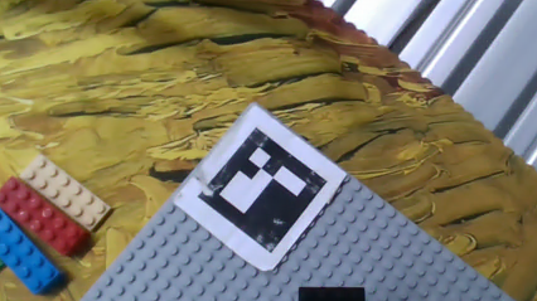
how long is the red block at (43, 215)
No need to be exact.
Maybe 2 inches.

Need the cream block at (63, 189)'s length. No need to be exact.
Estimated 2 inches.

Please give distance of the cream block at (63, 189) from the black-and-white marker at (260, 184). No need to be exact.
Around 4 inches, point to point.

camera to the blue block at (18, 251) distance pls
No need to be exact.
Depth: 11 inches.

